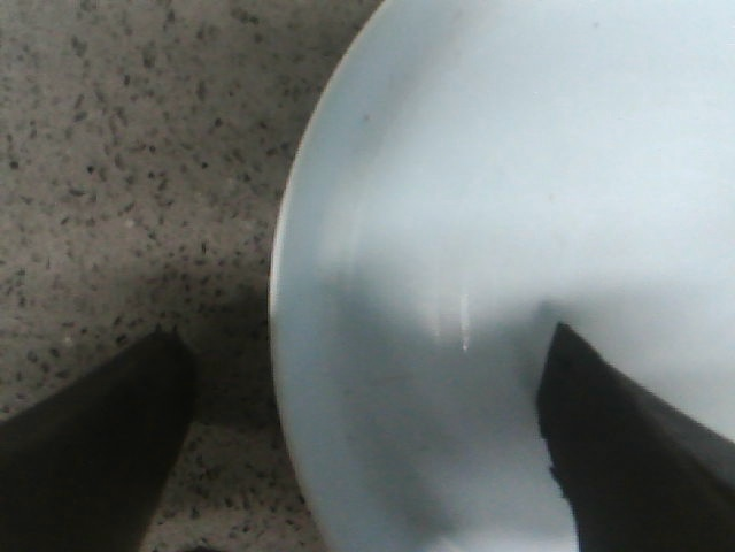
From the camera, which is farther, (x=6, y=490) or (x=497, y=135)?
(x=497, y=135)

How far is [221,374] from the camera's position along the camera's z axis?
0.423 ft

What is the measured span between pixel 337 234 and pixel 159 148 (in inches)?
1.82

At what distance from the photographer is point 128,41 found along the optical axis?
0.130 m

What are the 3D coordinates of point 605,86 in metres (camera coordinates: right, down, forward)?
(0.055, -0.038, 0.131)

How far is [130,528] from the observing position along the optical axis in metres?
0.090

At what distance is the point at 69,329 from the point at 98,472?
0.058 metres

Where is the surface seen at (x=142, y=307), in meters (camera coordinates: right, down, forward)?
(-0.051, 0.013, 0.129)

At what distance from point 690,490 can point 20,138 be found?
0.470 feet

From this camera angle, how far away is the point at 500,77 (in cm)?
12.9

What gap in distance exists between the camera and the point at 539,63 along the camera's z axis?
13.1 cm

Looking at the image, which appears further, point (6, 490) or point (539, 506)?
point (539, 506)

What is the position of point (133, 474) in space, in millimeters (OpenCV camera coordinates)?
(-37, 36, 90)

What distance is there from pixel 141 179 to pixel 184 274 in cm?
2.4

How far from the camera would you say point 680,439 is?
7.4 centimetres

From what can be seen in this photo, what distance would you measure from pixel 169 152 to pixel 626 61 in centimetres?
10.8

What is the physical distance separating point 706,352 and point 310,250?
0.094m

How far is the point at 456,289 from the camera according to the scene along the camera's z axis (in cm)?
13.0

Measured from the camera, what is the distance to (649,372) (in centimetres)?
13.1

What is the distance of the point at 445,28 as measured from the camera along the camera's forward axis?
12.1 centimetres

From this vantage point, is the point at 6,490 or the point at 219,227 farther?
the point at 219,227
